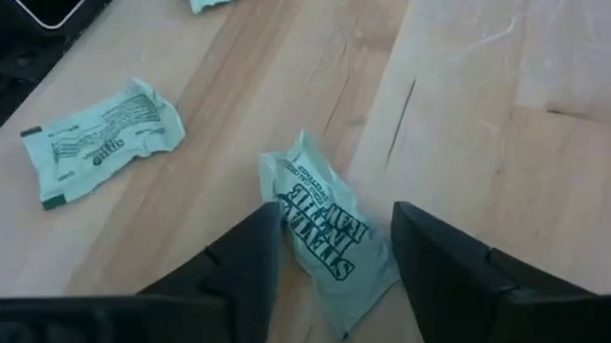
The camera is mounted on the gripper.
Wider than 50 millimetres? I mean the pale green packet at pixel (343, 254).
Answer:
no
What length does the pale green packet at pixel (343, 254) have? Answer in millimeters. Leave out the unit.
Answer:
54
